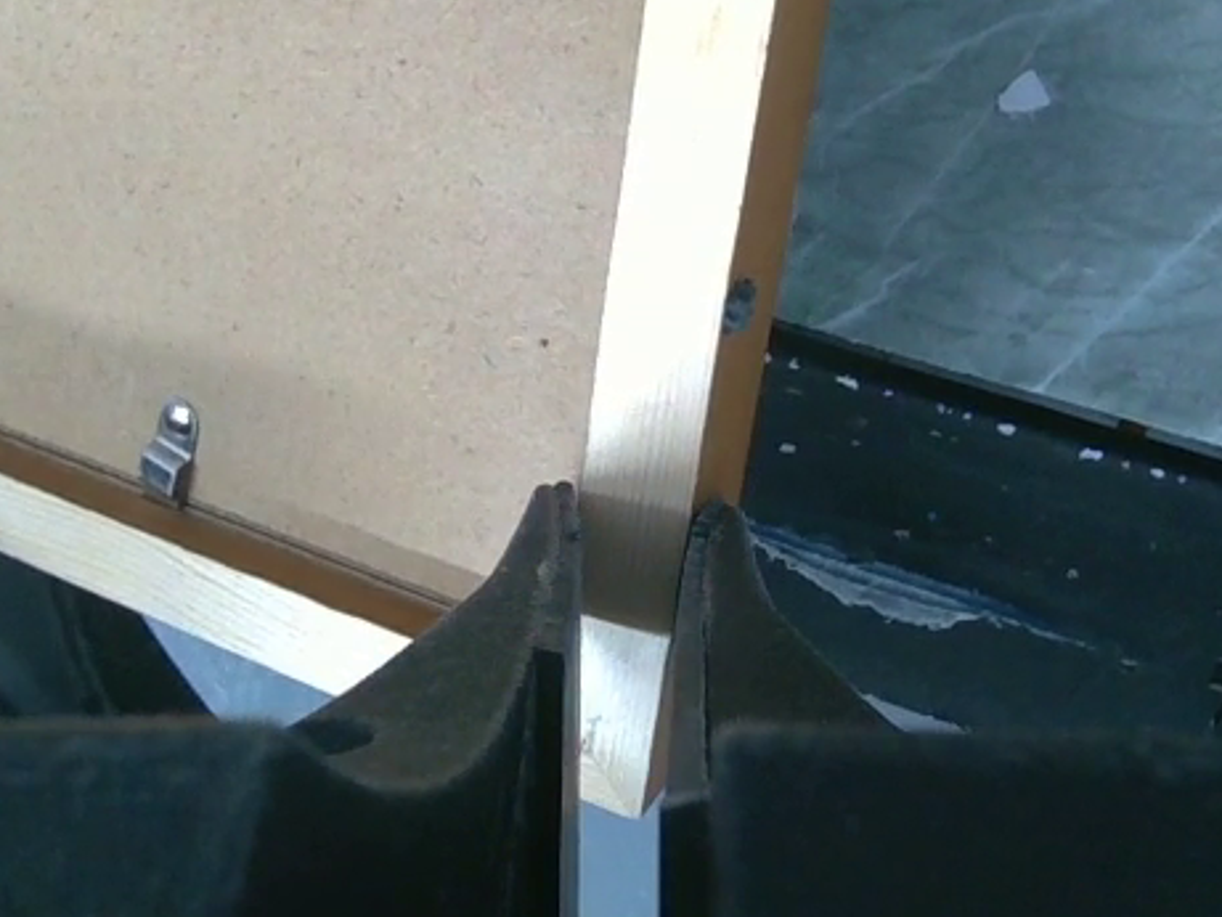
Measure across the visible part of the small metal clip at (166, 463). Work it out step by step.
Physical span ≈ 1.6 cm
Edges: (161, 500), (177, 398)
Apparent span = √((177 - 161)² + (500 - 398)²) = 103 px
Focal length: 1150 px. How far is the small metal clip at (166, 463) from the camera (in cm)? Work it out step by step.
Depth = focal length · physical span / apparent span = 1150 · 1.6 / 103 = 17.9 cm
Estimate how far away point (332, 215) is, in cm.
16.5
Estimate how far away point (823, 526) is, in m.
0.325
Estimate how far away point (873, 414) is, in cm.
29.7
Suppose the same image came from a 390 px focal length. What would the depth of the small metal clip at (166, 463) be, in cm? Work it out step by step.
Depth = focal length · physical span / apparent span = 390 · 1.6 / 103 = 6.1 cm
